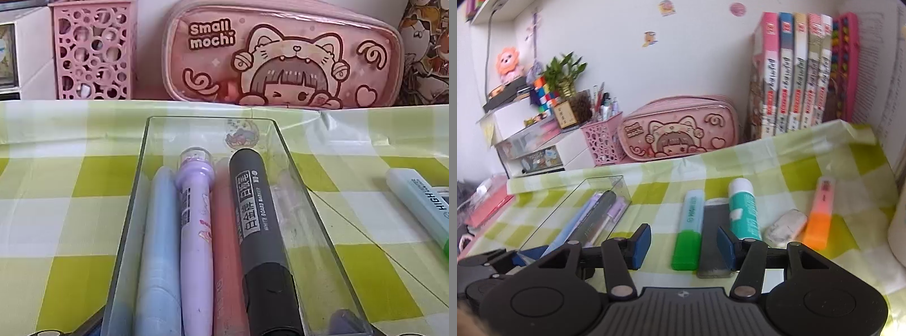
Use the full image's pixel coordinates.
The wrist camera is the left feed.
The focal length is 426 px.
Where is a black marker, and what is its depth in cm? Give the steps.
Pixel: (261, 244)
Edge pixels: (238, 248), (283, 240)
Apparent size = sqrt((283 - 238)^2 + (248 - 240)^2) = 46 px
Actual size ≈ 1.8 cm
Distance = focal length * actual size / apparent size = 426 * 1.8 / 46 = 16.7 cm
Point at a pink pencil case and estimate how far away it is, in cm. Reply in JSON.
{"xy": [281, 51], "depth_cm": 33.9}
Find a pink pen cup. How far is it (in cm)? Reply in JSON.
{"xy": [97, 54], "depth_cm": 34.3}
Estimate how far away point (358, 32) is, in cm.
34.2
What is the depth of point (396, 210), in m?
0.254
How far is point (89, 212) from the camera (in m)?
0.227
